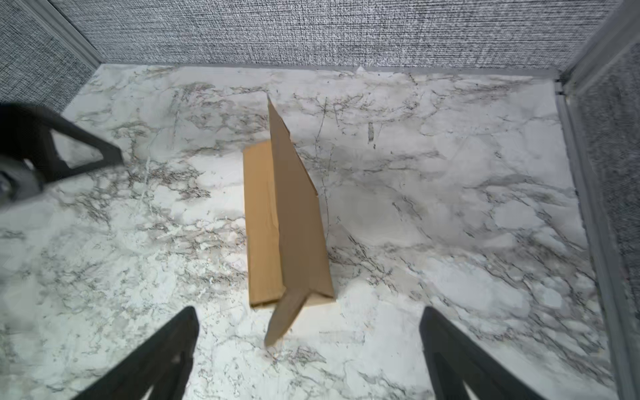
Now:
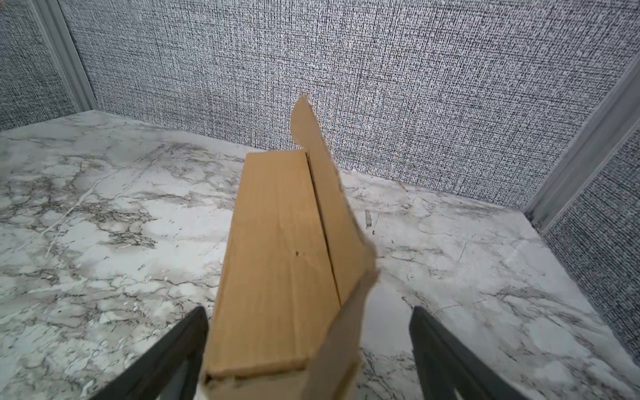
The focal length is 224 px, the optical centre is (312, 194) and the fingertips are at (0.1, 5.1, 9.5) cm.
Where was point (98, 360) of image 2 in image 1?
[210, 268]
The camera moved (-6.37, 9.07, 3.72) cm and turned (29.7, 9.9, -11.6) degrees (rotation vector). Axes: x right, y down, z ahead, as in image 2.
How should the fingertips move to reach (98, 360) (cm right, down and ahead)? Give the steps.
Match in image 1: (210, 268)
Lens distortion: small
Without the rotation = (210, 268) rotated by (-29.7, -9.9, 11.6) degrees = (65, 421)
Disparity in y = 421 - 360 = 61 px
Pixels from centre = 421 - 194 = 227 px
Depth = (focal length × move down - pixels from centre × move ahead) / disparity = (224 × 9.07 - 227 × 3.72) / 61 = (2031.68 - 844.44) / 61 = 1187.24 / 61 = 19.5 cm
Right of the camera ≈ -18.6 cm
Down from the camera ≈ 13.6 cm
Offset = (right, down, depth) - fingertips = (-18.6, 13.6, 19.5) - (0.1, 5.1, 9.5) = (-18.7, 8.5, 10.0) cm
Would closing now pinch that exact spot? no
